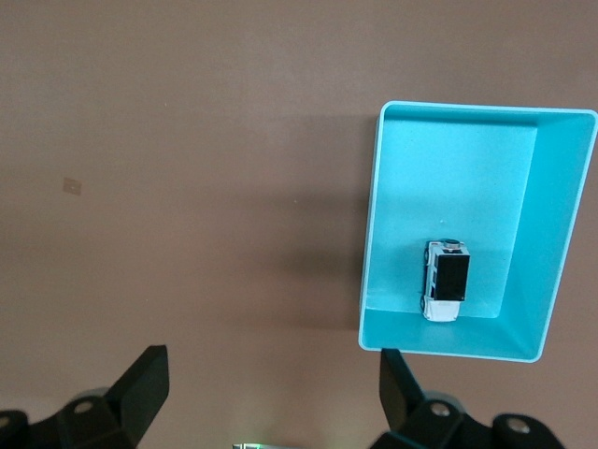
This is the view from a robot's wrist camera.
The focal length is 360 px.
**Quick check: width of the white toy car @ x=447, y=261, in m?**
about 0.057 m

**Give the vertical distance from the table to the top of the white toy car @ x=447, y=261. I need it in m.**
about 0.050 m

